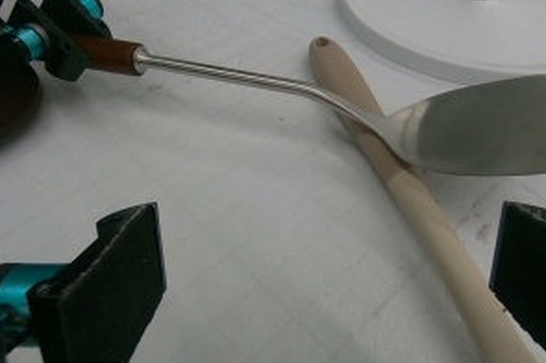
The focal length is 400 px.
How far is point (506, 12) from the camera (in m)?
0.280
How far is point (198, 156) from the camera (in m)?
0.209
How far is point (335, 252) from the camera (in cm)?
17.2
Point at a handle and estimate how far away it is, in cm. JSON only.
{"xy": [110, 52], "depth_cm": 20.6}
